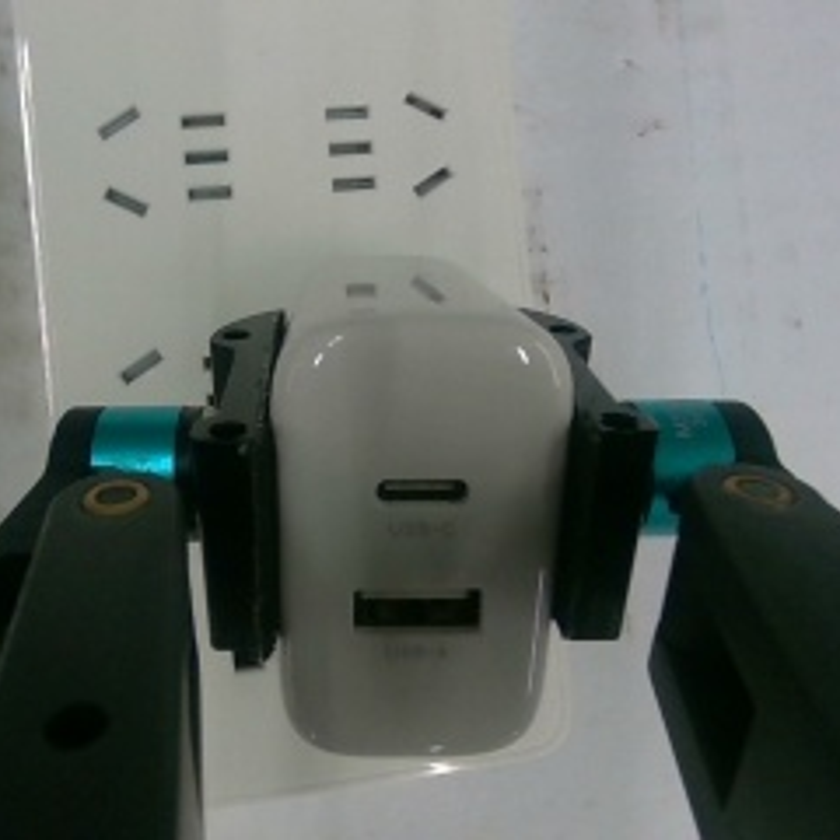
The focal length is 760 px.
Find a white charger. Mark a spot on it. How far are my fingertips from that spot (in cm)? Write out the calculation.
Where the fingertips would meet: pixel (391, 463), depth: about 11.2 cm
White charger: pixel (421, 393), depth: about 8.3 cm
Ahead = object depth - fingertip depth = 8.3 - 11.2 = -2.9 cm
Right of the fingertips: about 0.1 cm
Down from the fingertips: about -0.9 cm
Total distance = sqrt(ahead^2 + right^2 + down^2) = sqrt((-2.9)^2 + 0.1^2 + (-0.9)^2) = 3.0 cm
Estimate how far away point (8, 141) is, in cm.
15.7
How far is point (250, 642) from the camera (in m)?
0.089
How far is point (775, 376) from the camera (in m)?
0.176
